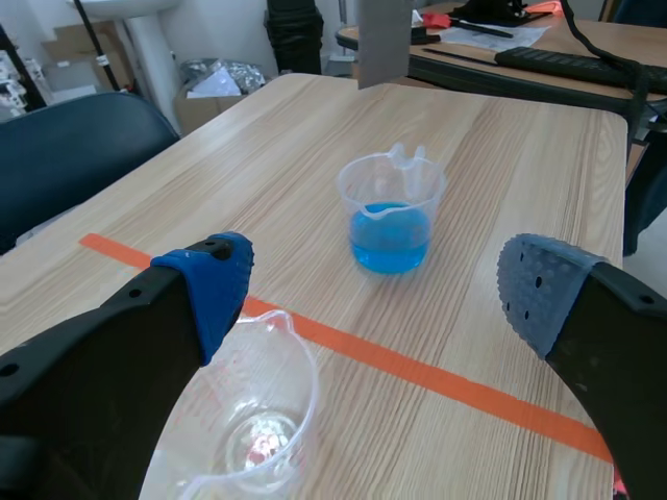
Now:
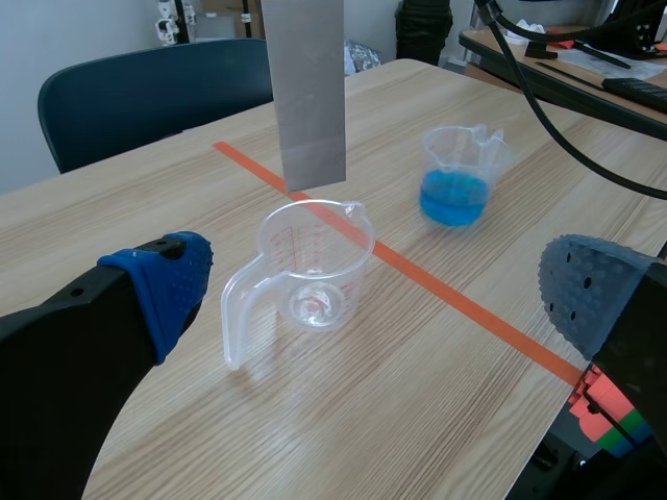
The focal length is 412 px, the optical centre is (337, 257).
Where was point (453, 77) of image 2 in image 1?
[344, 84]
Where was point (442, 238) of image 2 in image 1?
[392, 294]
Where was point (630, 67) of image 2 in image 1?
[511, 35]
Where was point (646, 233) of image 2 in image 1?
[601, 220]
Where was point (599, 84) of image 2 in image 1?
[492, 60]
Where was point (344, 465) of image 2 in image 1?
out of view
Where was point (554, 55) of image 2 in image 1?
[437, 38]
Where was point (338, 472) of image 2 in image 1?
out of view
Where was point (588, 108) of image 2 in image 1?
[489, 87]
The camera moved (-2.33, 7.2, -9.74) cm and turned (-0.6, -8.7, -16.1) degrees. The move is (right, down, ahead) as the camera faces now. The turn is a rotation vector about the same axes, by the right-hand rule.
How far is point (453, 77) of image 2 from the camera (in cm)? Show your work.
Same point in image 1: (344, 84)
Lens distortion: small
Corrected for the turn = (344, 84) rotated by (0.6, 8.7, 16.1) degrees = (457, 93)
Parallax in y = 93 - 77 = 16 px
Pixels from centre = 93 - 257 = -164 px
Depth = (focal length * move down - pixels from centre * move ahead) / parallax = (412 * 7.2 - (-164) * (-9.74)) / 16 = (2966.4 - 1597.36) / 16 = 1369.04 / 16 = 85.6 cm
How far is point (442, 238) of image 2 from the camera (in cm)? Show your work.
Same point in image 1: (392, 294)
Lens distortion: small
Corrected for the turn = (392, 294) rotated by (0.6, 8.7, 16.1) degrees = (444, 314)
Parallax in y = 314 - 238 = 76 px
Pixels from centre = 314 - 257 = 57 px
Depth = (focal length * move down - pixels from centre * move ahead) / parallax = (412 * 7.2 - 57 * (-9.74)) / 76 = (2966.4 - (-555.18)) / 76 = 3521.58 / 76 = 46.3 cm
